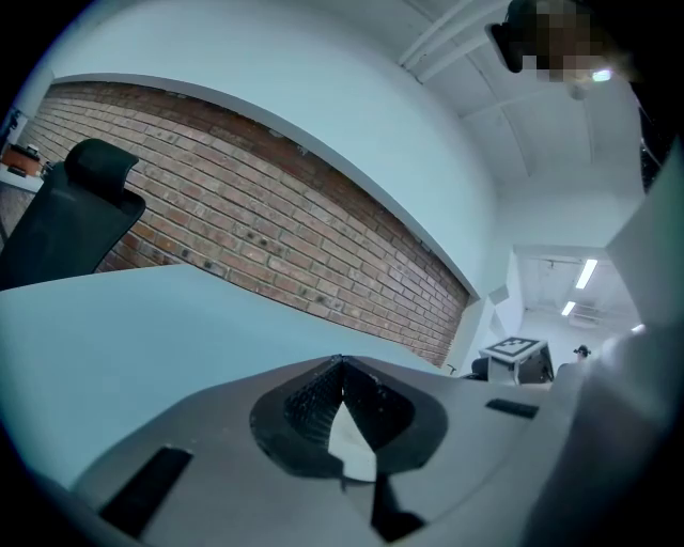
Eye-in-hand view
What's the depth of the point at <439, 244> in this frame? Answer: 95.0cm
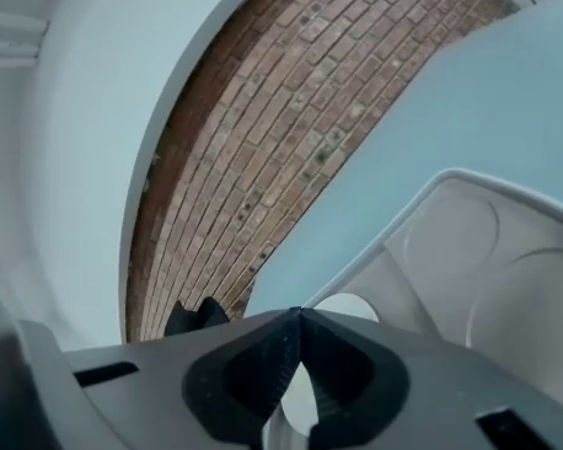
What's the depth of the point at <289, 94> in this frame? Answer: 60.2cm
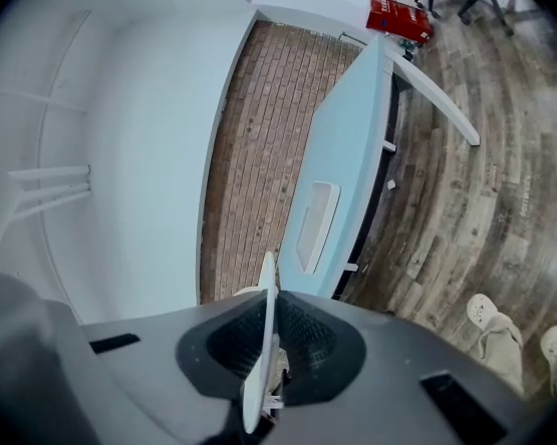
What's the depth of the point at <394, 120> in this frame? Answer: 106.1cm
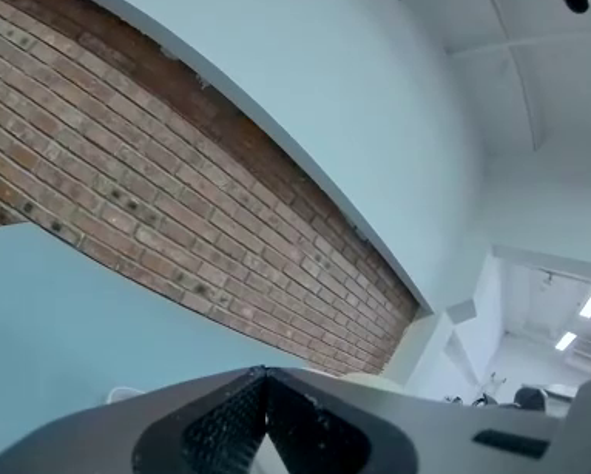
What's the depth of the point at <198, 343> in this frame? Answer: 56.7cm
